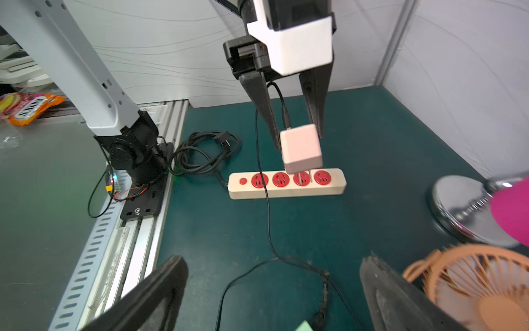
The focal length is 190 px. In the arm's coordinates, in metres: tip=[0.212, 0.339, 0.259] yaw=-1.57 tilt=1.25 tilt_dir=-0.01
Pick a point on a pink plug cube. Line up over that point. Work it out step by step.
Pink plug cube: pixel (298, 154)
Going straight down, the gripper lands at: (265, 327)
Error right in the picture ≈ 0.026 m
Error up in the picture ≈ 0.102 m
Picture right, in the arm's axes = (cos(yaw), sin(yaw)) = (cos(-1.57), sin(-1.57)) = (0.001, -1.000)
Picture up, in the arm's axes = (-sin(yaw), cos(yaw)) = (1.000, 0.001)
Move = error right * picture right + error up * picture up = 0.026 * (0.001, -1.000) + 0.102 * (1.000, 0.001) = (0.102, -0.026) m
New position = tip + move = (0.212, 0.339) + (0.102, -0.026) = (0.314, 0.313) m
Distance to move = sqrt(0.102^2 + (-0.026)^2) = 0.105 m
Lined up already (within 0.02 m)? 0.105 >= 0.02, so no
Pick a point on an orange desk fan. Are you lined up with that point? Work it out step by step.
Orange desk fan: pixel (474, 277)
Going straight down, the gripper lands at: (265, 327)
Error right in the picture ≈ 0.258 m
Error up in the picture ≈ 0.038 m
Picture right, in the arm's axes = (cos(yaw), sin(yaw)) = (cos(-1.57), sin(-1.57)) = (0.001, -1.000)
Picture up, in the arm's axes = (-sin(yaw), cos(yaw)) = (1.000, 0.001)
Move = error right * picture right + error up * picture up = 0.258 * (0.001, -1.000) + 0.038 * (1.000, 0.001) = (0.038, -0.258) m
New position = tip + move = (0.212, 0.339) + (0.038, -0.258) = (0.250, 0.081) m
Distance to move = sqrt(0.038^2 + (-0.258)^2) = 0.261 m
Lined up (within 0.02 m)? 0.261 >= 0.02, so no
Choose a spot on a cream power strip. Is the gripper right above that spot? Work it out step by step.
Cream power strip: pixel (326, 182)
Going straight down, the gripper lands at: (265, 327)
Error right in the picture ≈ 0.123 m
Error up in the picture ≈ 0.222 m
Picture right, in the arm's axes = (cos(yaw), sin(yaw)) = (cos(-1.57), sin(-1.57)) = (0.001, -1.000)
Picture up, in the arm's axes = (-sin(yaw), cos(yaw)) = (1.000, 0.001)
Move = error right * picture right + error up * picture up = 0.123 * (0.001, -1.000) + 0.222 * (1.000, 0.001) = (0.222, -0.123) m
New position = tip + move = (0.212, 0.339) + (0.222, -0.123) = (0.434, 0.216) m
Distance to move = sqrt(0.222^2 + (-0.123)^2) = 0.254 m
Lined up (within 0.02 m)? 0.254 >= 0.02, so no
